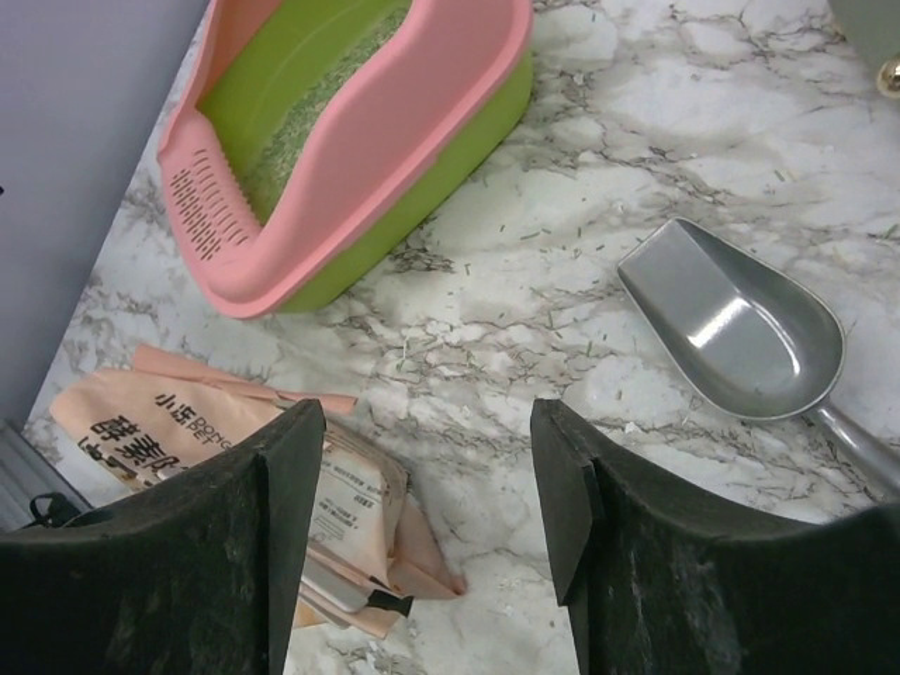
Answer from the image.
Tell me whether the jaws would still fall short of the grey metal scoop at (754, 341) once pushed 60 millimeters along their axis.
Yep.
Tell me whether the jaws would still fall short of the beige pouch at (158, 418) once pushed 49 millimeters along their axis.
Yep.
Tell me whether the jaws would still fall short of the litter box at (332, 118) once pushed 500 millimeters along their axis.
Nope.
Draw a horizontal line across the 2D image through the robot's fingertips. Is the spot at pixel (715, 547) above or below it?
Below.
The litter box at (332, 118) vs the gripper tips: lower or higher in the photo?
Higher.
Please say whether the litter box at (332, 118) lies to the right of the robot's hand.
Nope.
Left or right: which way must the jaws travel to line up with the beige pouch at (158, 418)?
left
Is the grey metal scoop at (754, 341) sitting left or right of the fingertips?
right
